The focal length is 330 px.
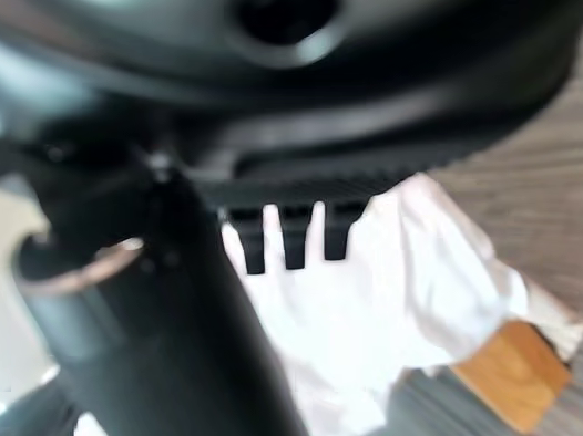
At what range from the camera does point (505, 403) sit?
54.8 centimetres

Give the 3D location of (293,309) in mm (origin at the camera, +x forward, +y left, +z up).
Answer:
(411, -2, -115)

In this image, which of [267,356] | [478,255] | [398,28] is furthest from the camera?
[478,255]

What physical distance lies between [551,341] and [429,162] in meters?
0.663

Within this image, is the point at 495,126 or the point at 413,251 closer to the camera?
the point at 495,126

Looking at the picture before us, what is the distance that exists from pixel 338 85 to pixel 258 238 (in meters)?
0.079

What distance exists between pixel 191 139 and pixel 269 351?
0.047 metres

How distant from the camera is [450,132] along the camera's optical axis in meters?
0.056

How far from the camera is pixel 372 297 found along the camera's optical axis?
0.400 meters

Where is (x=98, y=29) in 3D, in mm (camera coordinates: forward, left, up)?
(46, 25, 24)

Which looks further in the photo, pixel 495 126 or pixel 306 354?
pixel 306 354

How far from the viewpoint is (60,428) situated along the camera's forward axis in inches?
17.99

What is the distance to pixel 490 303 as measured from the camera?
1.302 ft

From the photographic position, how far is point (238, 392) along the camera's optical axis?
0.064 meters

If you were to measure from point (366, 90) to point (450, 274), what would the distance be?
1.269 feet

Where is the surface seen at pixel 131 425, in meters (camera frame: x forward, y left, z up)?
(0.061, 0.030, -0.039)

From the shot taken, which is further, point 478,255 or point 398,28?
point 478,255

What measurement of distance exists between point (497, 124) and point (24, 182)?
3.09 inches

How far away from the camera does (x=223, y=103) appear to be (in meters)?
0.051

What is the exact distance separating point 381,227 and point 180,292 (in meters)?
0.363

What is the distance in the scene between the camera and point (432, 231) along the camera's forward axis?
15.14 inches

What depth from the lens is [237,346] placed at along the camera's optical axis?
6.4 cm

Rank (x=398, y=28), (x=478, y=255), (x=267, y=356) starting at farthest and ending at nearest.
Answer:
1. (x=478, y=255)
2. (x=267, y=356)
3. (x=398, y=28)
